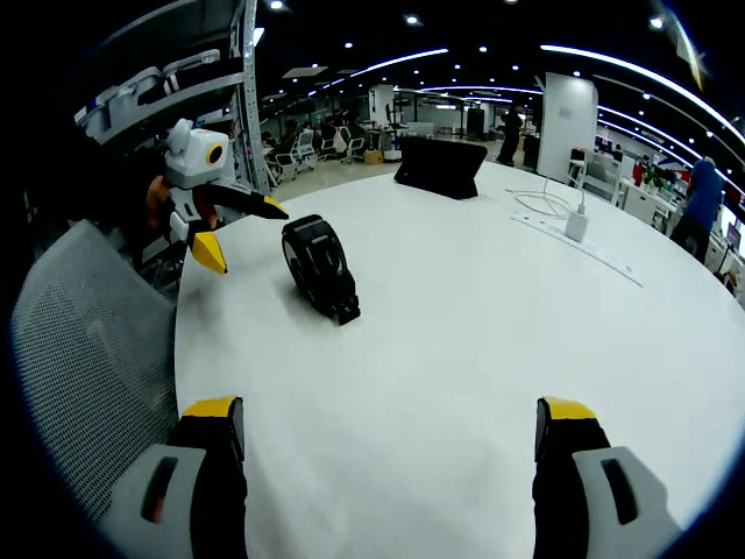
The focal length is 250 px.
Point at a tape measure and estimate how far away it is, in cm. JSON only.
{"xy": [317, 261], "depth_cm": 21.6}
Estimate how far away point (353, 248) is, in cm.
35.2
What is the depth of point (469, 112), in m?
4.885
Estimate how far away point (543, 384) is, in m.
0.162
